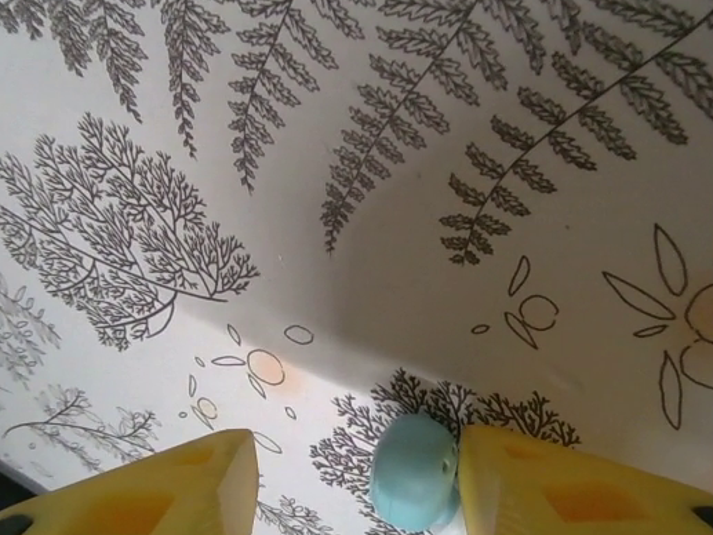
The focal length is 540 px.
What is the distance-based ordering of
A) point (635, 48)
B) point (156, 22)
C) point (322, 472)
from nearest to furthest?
1. point (635, 48)
2. point (156, 22)
3. point (322, 472)

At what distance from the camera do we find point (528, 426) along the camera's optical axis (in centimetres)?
9.2

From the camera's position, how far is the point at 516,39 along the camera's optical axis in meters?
0.066

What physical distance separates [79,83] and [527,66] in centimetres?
8.2

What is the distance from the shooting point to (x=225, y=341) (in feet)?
0.377

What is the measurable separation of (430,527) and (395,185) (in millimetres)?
66

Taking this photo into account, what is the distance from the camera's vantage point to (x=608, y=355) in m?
0.080

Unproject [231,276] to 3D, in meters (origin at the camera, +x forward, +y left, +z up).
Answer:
(0.106, 0.025, -0.002)

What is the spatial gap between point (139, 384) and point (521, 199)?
106 mm

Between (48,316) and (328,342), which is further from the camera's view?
(48,316)

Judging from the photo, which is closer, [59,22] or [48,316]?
[59,22]

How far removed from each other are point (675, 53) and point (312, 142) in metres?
0.050

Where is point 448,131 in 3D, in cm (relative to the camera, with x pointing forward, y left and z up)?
(7.5, -1.3, 1.9)

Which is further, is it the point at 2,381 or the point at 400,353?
the point at 2,381

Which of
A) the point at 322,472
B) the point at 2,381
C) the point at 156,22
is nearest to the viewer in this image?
the point at 156,22

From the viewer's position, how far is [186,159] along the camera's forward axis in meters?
0.097

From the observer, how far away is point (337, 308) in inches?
3.86

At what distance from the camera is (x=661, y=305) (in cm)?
7.4

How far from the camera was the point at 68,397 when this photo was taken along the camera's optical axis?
0.509 feet

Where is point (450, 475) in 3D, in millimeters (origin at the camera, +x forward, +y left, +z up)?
(97, -17, -37)

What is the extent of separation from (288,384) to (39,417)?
0.106m

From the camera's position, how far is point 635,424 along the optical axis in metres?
0.084
